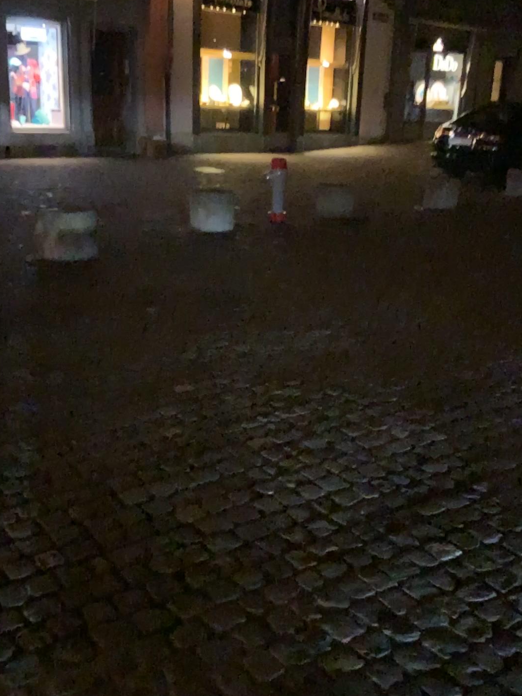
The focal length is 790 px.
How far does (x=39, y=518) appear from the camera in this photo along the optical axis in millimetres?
2550

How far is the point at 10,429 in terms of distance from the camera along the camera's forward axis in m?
3.19

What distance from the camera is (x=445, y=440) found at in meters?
3.13

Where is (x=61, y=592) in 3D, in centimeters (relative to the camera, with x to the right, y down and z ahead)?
(-55, 67, 219)

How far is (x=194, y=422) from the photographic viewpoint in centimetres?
328

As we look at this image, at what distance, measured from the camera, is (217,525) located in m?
2.52

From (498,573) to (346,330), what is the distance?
7.89 ft

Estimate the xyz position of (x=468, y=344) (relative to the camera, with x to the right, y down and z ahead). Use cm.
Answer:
(114, -2, 432)

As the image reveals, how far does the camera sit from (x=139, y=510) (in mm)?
2600

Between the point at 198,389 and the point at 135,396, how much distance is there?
0.95 ft

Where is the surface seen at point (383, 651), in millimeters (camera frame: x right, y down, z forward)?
(305, 756, 1962)

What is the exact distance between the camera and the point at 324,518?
2575 millimetres

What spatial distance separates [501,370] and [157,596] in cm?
237

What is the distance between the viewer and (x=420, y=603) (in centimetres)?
215

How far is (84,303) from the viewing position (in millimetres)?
4950

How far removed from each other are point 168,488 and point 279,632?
84cm
